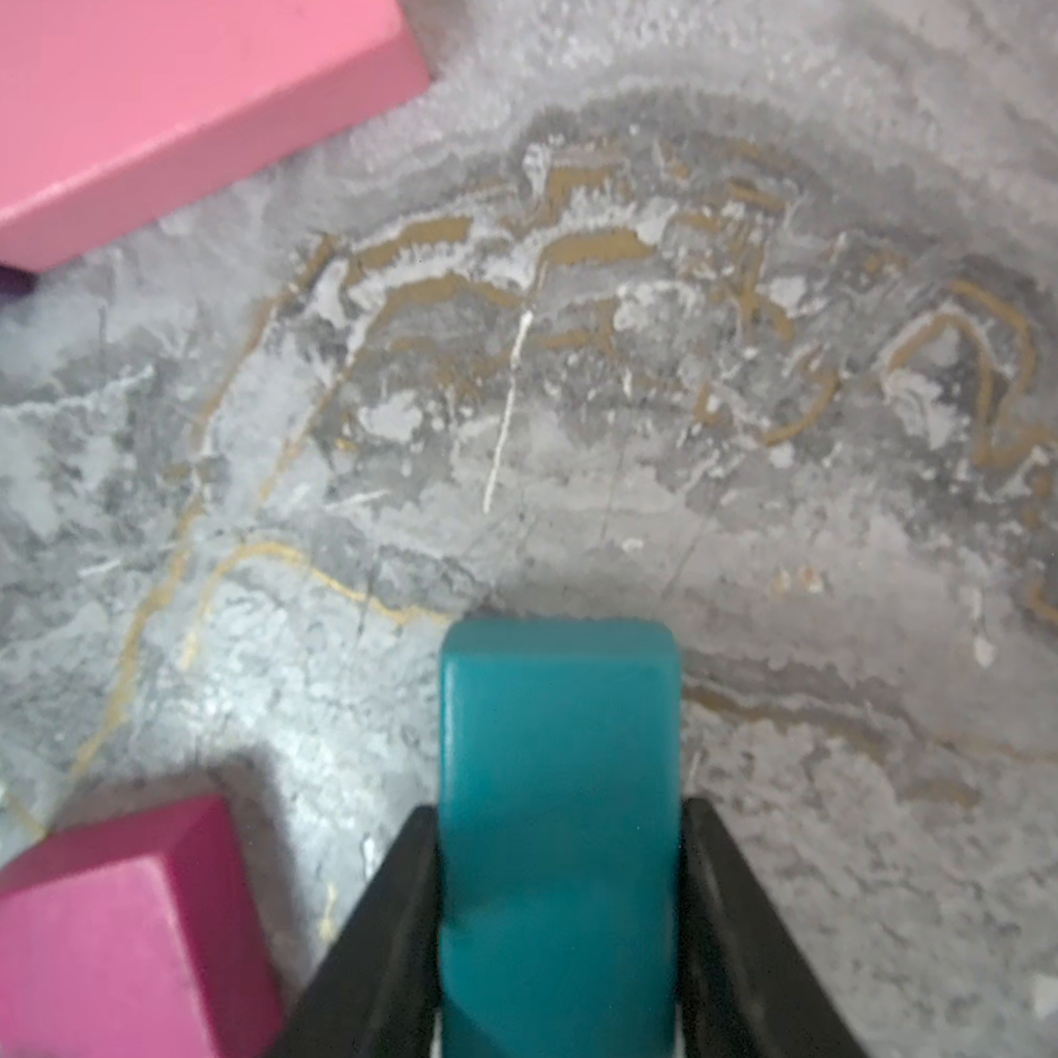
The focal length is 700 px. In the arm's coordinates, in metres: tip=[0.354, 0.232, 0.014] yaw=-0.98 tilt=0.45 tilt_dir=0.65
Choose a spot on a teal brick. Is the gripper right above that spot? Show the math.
Teal brick: at (558, 751)
Where the gripper would land: (571, 846)
Error right in the picture ≈ -0.001 m
Error up in the picture ≈ 0.018 m
Picture right, in the arm's axes = (cos(yaw), sin(yaw)) = (cos(-0.98), sin(-0.98)) = (0.557, -0.830)
Picture up, in the arm's axes = (-sin(yaw), cos(yaw)) = (0.830, 0.557)
Move = error right × picture right + error up × picture up = -0.001 × (0.557, -0.830) + 0.018 × (0.830, 0.557) = (0.014, 0.011) m
New position = tip + move = (0.354, 0.232) + (0.014, 0.011) = (0.368, 0.243) m
Length of the move = √(0.014² + 0.011²) = 0.018 m
Lined up (within 0.02 m)? 0.018 < 0.02, so yes
